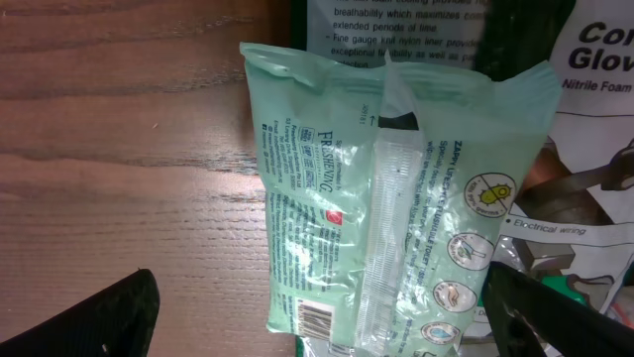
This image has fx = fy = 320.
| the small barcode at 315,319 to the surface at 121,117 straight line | 112 mm |
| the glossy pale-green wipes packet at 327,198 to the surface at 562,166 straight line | 79 mm |
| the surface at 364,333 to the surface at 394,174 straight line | 72 mm |
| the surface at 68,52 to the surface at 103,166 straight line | 46 mm |
